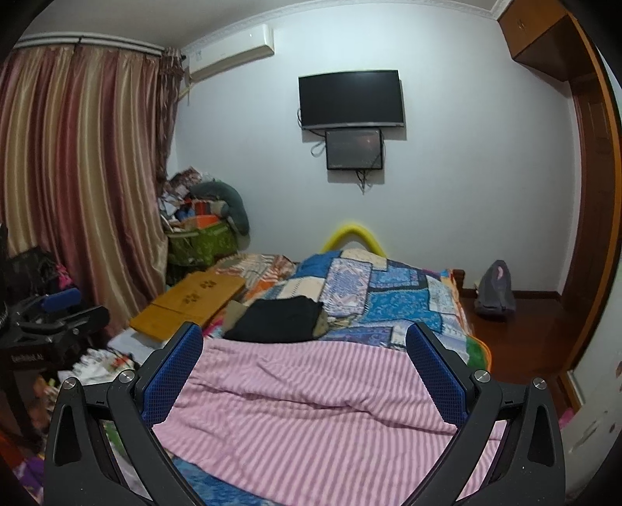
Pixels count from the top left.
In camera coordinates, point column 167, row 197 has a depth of 185 centimeters.
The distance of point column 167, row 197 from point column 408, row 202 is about 201 centimeters.
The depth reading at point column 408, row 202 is 160 centimeters.
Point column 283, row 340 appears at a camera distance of 60 centimeters.
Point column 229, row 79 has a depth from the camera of 165 centimeters.
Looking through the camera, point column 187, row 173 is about 200 centimeters away.
